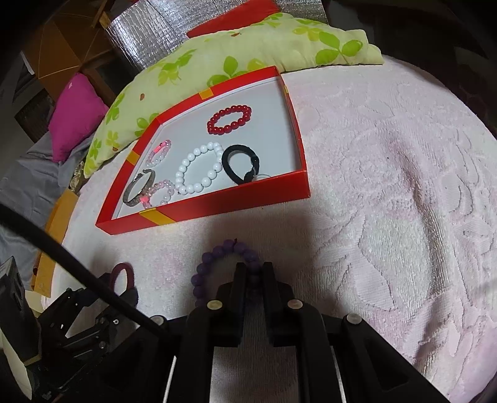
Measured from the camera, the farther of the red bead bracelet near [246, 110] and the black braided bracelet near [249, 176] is the red bead bracelet.
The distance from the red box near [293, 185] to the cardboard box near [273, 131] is 94 millimeters.
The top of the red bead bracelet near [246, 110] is 17 millimeters above the bed.
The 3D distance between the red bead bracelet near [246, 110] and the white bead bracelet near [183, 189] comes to 132 millimeters.
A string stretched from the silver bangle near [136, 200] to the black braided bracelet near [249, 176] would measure 162 millimeters.
